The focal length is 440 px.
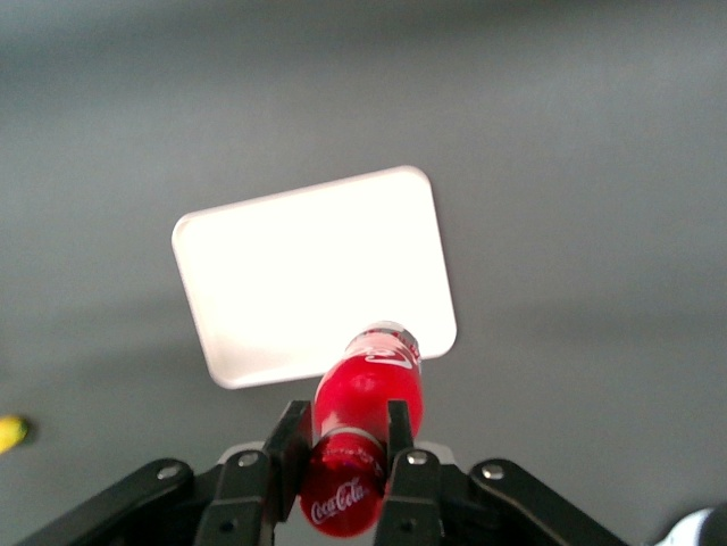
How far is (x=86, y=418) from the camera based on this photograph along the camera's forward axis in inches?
27.78

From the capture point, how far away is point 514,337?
61.7 centimetres

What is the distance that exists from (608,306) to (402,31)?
45.7 centimetres

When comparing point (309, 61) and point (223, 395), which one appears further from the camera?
point (223, 395)

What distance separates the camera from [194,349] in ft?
2.180

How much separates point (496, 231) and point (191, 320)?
0.462 metres

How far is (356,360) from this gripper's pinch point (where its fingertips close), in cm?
5.1

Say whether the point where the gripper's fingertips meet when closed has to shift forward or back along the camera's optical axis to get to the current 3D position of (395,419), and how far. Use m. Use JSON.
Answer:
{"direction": "back", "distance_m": 0.023}

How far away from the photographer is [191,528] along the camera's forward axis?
0.079 meters

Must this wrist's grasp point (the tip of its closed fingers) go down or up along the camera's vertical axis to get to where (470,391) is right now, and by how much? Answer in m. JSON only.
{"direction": "down", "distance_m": 0.119}

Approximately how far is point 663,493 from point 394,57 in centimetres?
73.0

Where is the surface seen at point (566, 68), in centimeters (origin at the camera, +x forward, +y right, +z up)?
(54.5, 24.8, 25.7)

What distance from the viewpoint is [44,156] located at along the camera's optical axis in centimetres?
62.9

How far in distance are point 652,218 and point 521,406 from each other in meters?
0.312

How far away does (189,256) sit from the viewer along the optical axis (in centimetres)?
63.5

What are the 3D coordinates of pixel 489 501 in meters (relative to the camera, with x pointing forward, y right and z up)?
(0.095, 0.026, -0.050)

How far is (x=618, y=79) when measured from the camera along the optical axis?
0.542 metres

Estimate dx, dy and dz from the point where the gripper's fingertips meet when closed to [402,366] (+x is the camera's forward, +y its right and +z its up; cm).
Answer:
(4.9, 2.6, 1.0)

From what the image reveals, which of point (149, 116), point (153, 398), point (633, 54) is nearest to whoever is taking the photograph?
point (633, 54)

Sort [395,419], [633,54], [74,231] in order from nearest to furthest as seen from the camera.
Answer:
1. [395,419]
2. [633,54]
3. [74,231]

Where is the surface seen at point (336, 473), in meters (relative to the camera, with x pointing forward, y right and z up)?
(0.131, -0.010, -0.060)

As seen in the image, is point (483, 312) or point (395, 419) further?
point (483, 312)

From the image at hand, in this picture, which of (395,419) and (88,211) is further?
(88,211)

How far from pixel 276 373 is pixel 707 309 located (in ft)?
1.999

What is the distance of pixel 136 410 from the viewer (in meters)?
0.694

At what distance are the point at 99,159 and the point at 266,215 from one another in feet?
0.842

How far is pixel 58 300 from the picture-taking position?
670 millimetres
